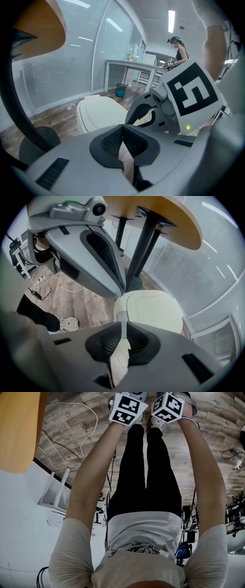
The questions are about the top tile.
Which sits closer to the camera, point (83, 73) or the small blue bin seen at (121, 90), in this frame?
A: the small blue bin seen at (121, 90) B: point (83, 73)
B
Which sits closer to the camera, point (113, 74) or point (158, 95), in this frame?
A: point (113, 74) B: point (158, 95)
B
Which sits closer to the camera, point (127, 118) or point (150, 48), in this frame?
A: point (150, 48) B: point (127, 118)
B
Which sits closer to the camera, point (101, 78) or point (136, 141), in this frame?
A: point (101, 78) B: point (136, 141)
B
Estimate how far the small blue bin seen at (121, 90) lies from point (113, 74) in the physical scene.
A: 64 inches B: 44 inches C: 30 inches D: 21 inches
D
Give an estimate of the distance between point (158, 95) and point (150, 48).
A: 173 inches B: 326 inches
A
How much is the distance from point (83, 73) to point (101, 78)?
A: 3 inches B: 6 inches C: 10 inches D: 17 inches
D
